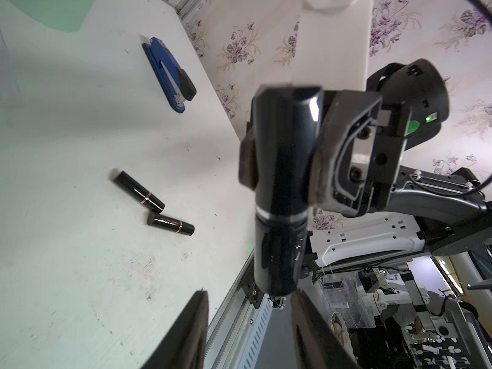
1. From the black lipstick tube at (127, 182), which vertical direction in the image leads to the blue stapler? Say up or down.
Up
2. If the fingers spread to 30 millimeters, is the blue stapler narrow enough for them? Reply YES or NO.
NO
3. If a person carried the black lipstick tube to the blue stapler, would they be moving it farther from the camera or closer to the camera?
Farther
